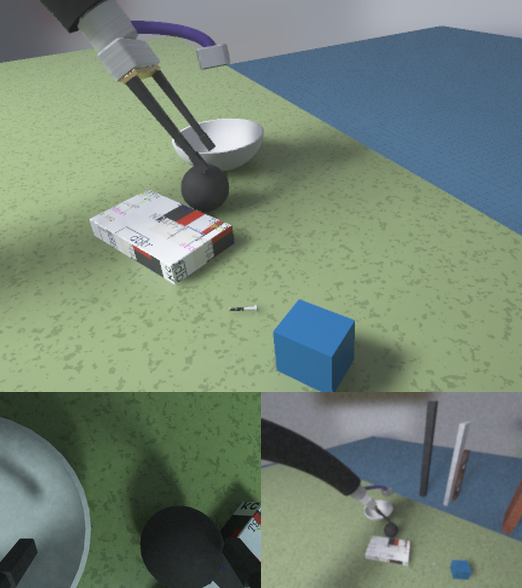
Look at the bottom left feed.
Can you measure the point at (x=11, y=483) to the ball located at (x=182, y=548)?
0.127 m
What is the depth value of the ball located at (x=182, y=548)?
0.101 m
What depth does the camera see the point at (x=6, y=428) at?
0.102 m
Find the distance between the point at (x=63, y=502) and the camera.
0.128 m
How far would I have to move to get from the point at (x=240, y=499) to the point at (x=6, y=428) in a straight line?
0.196 m
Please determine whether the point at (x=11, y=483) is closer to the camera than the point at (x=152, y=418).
Yes
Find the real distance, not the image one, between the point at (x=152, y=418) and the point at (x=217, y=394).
0.075 m
